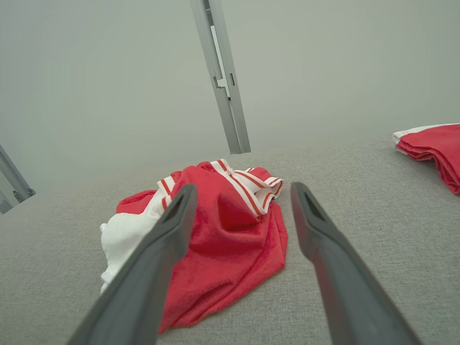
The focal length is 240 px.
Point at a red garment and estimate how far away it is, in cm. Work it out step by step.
Position in the image: (234, 258)
Opposite edges: (220, 160), (224, 307)
Size in the image = √((224 − 220)² + (307 − 160)²) = 147 px
Actual size ≈ 14.1 cm
Distance = focal length × actual size / size in the image = 240 × 14.1 / 147 = 23.0 cm
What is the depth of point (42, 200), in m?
0.538
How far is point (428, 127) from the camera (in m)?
0.355
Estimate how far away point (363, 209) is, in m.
0.276
